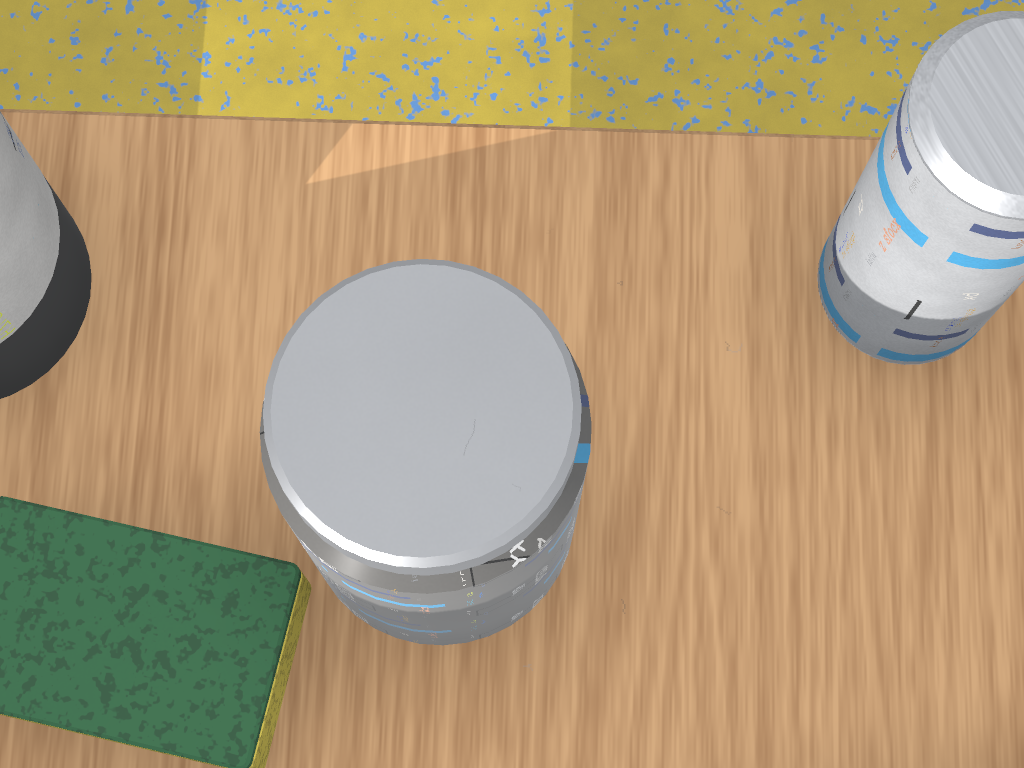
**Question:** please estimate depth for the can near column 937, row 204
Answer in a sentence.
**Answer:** The can near column 937, row 204 lies at roughly 0.420 m from the camera.

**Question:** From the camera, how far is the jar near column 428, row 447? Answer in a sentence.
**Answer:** The camera is separated from the jar near column 428, row 447 by 0.394 m.

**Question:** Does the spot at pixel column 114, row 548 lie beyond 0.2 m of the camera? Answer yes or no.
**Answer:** Yes.

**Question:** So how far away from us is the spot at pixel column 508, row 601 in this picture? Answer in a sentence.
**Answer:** The depth at the spot at pixel column 508, row 601 is 0.456 m.

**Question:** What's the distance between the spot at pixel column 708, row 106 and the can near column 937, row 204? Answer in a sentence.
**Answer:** The direct distance between the spot at pixel column 708, row 106 and the can near column 937, row 204 works out to 0.863 m.

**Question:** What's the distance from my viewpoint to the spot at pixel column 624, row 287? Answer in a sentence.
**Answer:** The camera is separated from the spot at pixel column 624, row 287 by 0.540 m.

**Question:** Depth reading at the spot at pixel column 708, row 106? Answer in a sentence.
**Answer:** Measured from the camera, the spot at pixel column 708, row 106 is 1.267 m away.

